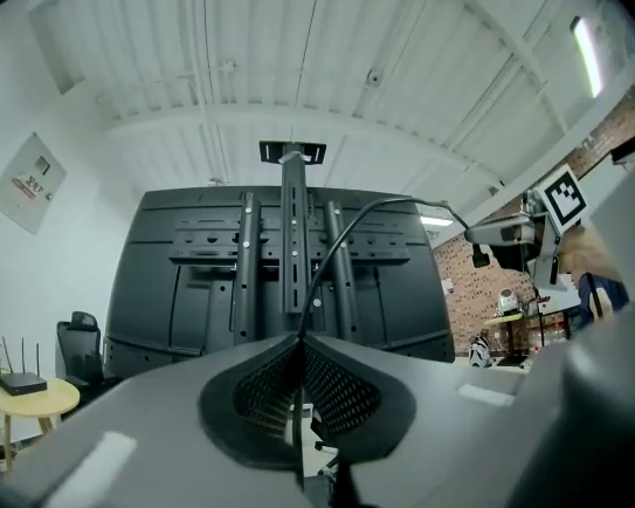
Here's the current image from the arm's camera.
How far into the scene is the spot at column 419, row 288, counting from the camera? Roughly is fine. Approx. 556 millimetres.
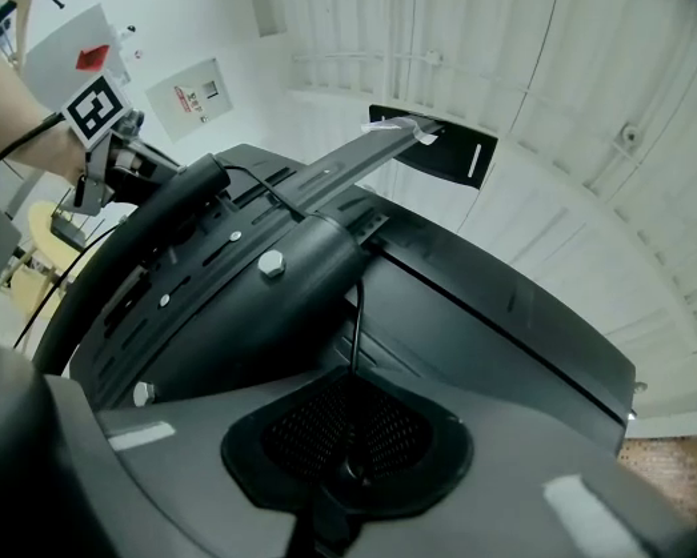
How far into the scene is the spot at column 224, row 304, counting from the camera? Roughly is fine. Approx. 88 millimetres.
